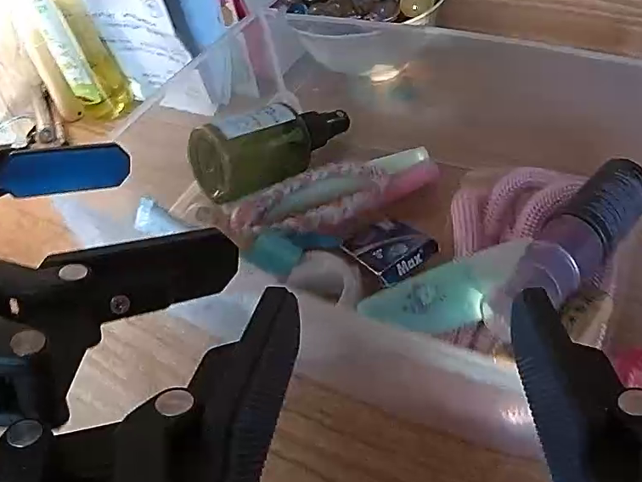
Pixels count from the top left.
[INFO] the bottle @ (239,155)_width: 3.7 cm
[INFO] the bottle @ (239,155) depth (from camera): 23.4 cm
